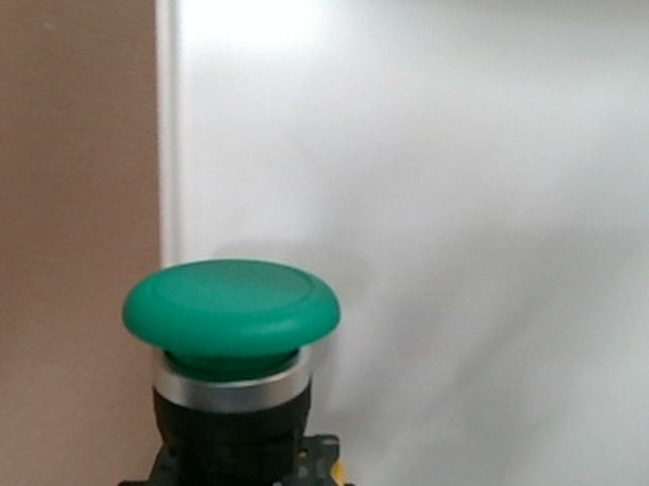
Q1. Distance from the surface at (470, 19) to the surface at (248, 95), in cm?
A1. 5.8 cm

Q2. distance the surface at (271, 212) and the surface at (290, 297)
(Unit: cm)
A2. 6.9 cm

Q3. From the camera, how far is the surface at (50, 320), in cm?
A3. 26.1 cm

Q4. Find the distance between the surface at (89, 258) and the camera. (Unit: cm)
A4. 25.5 cm

